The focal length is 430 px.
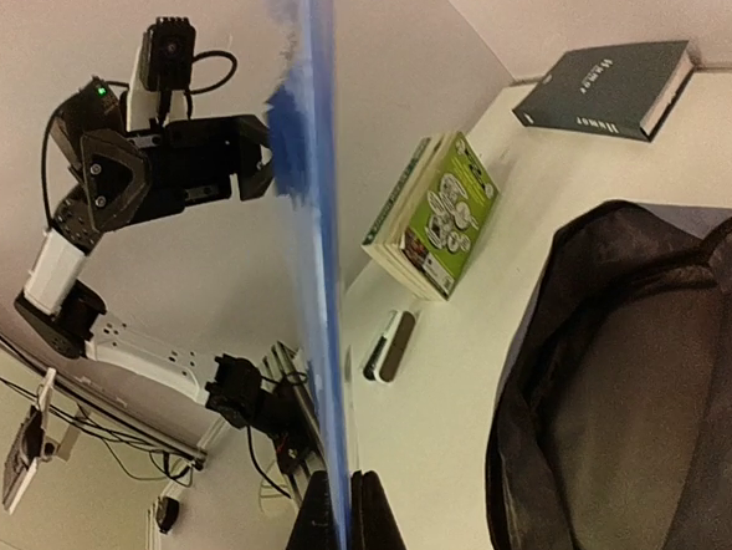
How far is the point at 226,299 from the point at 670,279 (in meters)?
0.69

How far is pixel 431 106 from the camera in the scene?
79.8cm

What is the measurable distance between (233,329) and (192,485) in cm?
35.8

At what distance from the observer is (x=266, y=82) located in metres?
0.68

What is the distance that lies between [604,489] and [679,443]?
2.51 inches

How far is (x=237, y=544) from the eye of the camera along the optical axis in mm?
557

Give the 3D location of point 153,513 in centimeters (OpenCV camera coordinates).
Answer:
(-49.4, 55.8, 81.1)

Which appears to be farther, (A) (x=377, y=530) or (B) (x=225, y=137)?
(B) (x=225, y=137)

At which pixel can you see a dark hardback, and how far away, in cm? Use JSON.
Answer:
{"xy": [605, 91], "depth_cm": 49.2}

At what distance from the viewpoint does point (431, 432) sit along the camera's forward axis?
0.46 metres

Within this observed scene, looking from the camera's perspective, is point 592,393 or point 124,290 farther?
point 124,290

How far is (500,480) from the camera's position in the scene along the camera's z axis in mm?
267

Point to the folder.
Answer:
(326,220)

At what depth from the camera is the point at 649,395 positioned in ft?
0.88

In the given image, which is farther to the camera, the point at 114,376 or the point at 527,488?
the point at 114,376

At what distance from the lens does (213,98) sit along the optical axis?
65.2cm

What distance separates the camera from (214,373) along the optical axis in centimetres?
57.4

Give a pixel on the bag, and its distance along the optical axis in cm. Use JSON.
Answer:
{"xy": [643, 382], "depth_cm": 27.9}

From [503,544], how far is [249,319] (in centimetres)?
64.0

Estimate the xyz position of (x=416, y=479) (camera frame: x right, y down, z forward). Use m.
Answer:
(0.056, 0.222, 0.427)
